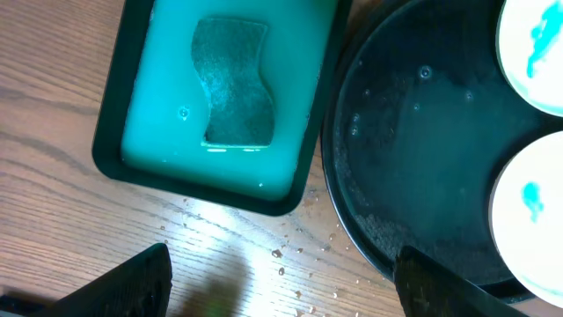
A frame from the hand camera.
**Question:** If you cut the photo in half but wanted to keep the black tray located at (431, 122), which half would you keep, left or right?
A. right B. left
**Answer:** A.

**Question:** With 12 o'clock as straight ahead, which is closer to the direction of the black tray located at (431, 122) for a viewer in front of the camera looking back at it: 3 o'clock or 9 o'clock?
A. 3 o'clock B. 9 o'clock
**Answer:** B.

